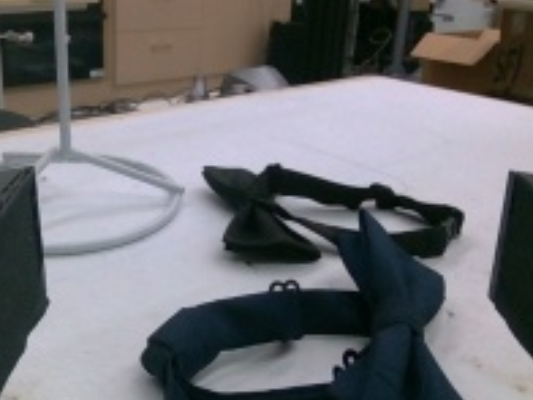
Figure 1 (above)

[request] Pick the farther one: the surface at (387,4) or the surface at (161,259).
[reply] the surface at (387,4)
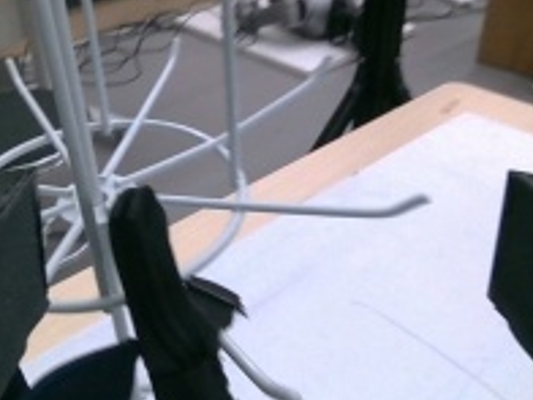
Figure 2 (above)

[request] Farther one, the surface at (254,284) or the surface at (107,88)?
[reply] the surface at (107,88)
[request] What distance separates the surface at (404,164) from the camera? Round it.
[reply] about 60 cm
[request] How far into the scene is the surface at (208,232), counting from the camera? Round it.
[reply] about 53 cm
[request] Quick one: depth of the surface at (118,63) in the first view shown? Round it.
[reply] about 295 cm
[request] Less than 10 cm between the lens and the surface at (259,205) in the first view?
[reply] nope
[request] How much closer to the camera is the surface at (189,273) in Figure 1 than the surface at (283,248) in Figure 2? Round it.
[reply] 23 cm
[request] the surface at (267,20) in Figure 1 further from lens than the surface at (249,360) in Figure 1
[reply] yep
